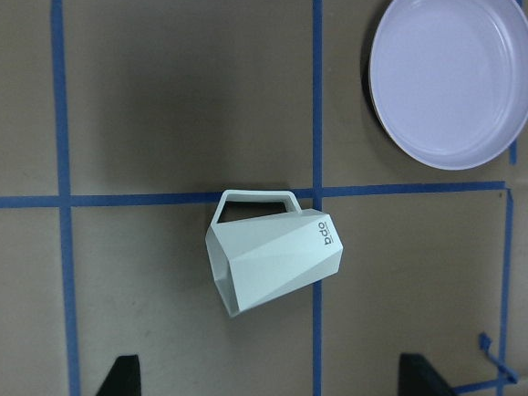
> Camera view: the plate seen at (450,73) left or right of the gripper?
From what I can see, right.
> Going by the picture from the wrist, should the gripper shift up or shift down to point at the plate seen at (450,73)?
Up in the wrist-cam view.
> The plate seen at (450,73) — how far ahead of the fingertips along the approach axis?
Around 30.5cm forward.
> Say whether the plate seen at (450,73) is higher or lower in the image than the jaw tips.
In the image, the plate seen at (450,73) appears higher than the jaw tips.
